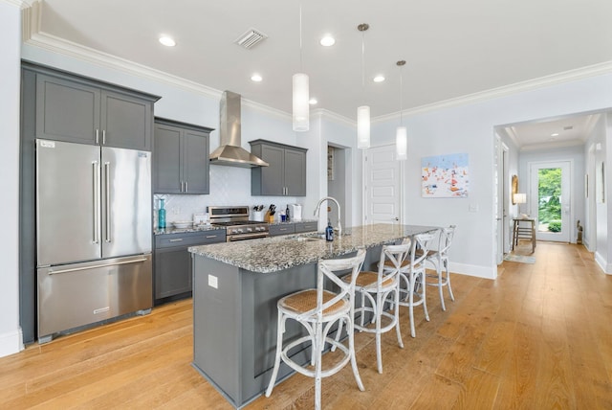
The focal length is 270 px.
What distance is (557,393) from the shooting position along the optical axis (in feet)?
5.99

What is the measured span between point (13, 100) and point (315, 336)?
3.04 meters

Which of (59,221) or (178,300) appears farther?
(178,300)

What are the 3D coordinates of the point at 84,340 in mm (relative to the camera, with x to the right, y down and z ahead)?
(-2050, 1253, 2543)

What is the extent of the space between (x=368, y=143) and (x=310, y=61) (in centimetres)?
132

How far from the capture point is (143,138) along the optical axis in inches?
121

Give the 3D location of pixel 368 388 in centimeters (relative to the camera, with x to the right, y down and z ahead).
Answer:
(43, 125, 187)

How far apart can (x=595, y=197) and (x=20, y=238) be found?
30.0 ft

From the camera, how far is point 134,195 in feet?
9.71

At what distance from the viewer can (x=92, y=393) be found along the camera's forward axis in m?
1.83

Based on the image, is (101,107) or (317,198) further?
(317,198)

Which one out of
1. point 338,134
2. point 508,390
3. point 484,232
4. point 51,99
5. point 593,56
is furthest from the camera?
point 338,134

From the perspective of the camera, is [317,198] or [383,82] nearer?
[383,82]

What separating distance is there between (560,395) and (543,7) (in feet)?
10.3

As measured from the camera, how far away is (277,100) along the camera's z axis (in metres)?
4.66

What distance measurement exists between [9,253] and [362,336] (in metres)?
3.11

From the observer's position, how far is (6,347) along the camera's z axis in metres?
2.24

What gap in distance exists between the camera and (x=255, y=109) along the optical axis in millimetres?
4895

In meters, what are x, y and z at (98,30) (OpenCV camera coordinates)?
(-2.10, -1.76, 2.78)

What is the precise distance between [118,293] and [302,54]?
10.9 ft

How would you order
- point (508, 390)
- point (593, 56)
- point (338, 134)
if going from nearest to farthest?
point (508, 390) < point (593, 56) < point (338, 134)

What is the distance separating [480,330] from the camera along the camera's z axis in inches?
107

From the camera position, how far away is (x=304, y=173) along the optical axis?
5434 mm
